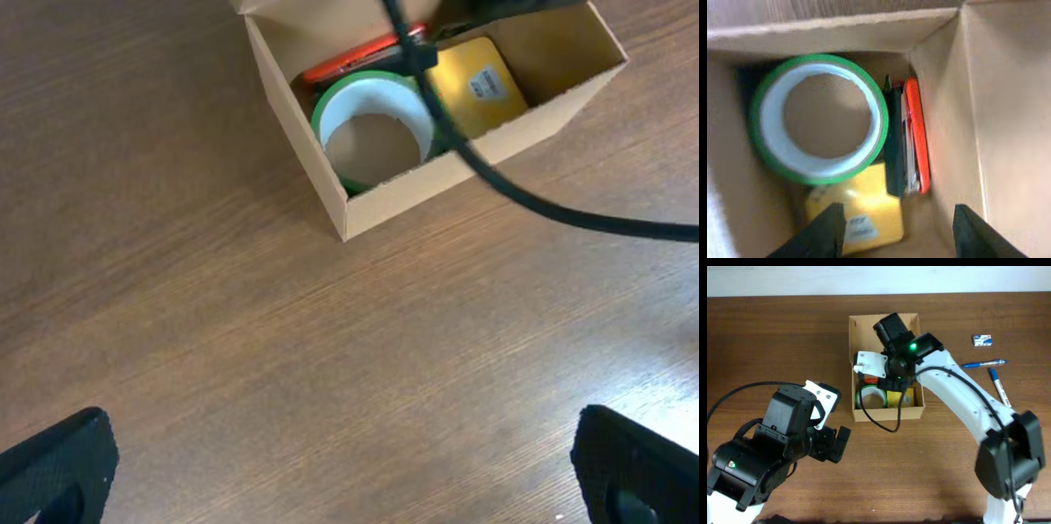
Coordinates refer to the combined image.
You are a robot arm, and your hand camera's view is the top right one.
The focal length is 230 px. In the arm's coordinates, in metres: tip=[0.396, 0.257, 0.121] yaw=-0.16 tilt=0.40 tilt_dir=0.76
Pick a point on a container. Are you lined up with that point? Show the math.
Container: at (1016, 107)
Where the gripper would land: (874, 163)
Offset right in the image ≈ 0.077 m
Offset up in the image ≈ 0.043 m
Image right, in the arm's axes = (cos(yaw), sin(yaw)) = (cos(-0.16), sin(-0.16)) = (0.987, -0.159)
Image up, in the arm's axes = (-sin(yaw), cos(yaw)) = (0.159, 0.987)
Move = offset right * image right + offset up * image up = 0.077 * (0.987, -0.159) + 0.043 * (0.159, 0.987) = (0.083, 0.030) m
Target = tip + move = (0.396, 0.257) + (0.083, 0.030) = (0.479, 0.287) m
Length of the move = sqrt(0.083^2 + 0.030^2) = 0.088 m
Lined up (within 0.02 m)? 0.088 >= 0.02, so no
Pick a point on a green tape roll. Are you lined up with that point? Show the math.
Green tape roll: at (820, 118)
Where the gripper would land: (874, 163)
Offset right in the image ≈ -0.041 m
Offset up in the image ≈ 0.030 m
Image right, in the arm's axes = (cos(yaw), sin(yaw)) = (cos(-0.16), sin(-0.16)) = (0.987, -0.159)
Image up, in the arm's axes = (-sin(yaw), cos(yaw)) = (0.159, 0.987)
Move = offset right * image right + offset up * image up = -0.041 * (0.987, -0.159) + 0.030 * (0.159, 0.987) = (-0.036, 0.036) m
Target = tip + move = (0.396, 0.257) + (-0.036, 0.036) = (0.360, 0.293) m
Length of the move = sqrt((-0.036)^2 + 0.036^2) = 0.051 m
Lined up (within 0.02 m)? 0.051 >= 0.02, so no
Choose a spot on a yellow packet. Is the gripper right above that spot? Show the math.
Yellow packet: at (855, 211)
Where the gripper would land: (874, 163)
Offset right in the image ≈ -0.012 m
Offset up in the image ≈ -0.051 m
Image right, in the arm's axes = (cos(yaw), sin(yaw)) = (cos(-0.16), sin(-0.16)) = (0.987, -0.159)
Image up, in the arm's axes = (-sin(yaw), cos(yaw)) = (0.159, 0.987)
Move = offset right * image right + offset up * image up = -0.012 * (0.987, -0.159) + (-0.051) * (0.159, 0.987) = (-0.020, -0.048) m
Target = tip + move = (0.396, 0.257) + (-0.020, -0.048) = (0.376, 0.209) m
Length of the move = sqrt((-0.020)^2 + (-0.048)^2) = 0.052 m
Lined up (within 0.02 m)? 0.052 >= 0.02, so no
